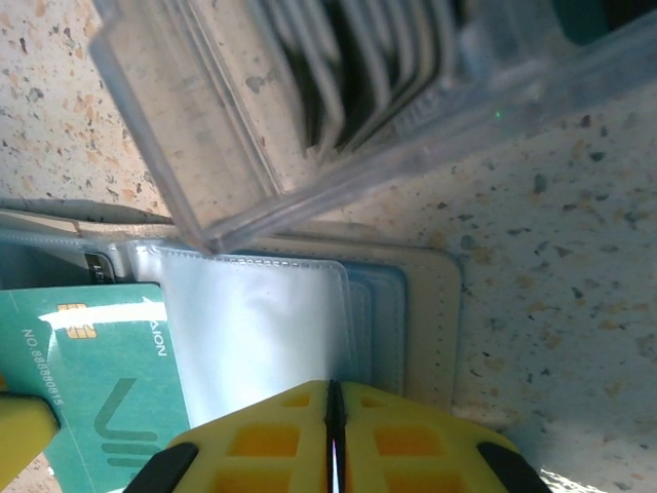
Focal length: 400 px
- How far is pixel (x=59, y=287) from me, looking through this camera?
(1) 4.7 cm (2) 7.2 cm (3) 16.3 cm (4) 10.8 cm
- (4)
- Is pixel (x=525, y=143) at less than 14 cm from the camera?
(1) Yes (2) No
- (1)
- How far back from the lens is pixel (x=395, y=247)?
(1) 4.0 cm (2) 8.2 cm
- (2)
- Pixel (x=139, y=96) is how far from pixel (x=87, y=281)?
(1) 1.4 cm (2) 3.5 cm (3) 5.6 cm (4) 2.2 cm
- (3)
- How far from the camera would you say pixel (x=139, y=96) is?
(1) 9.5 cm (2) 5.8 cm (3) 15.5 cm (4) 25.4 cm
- (1)
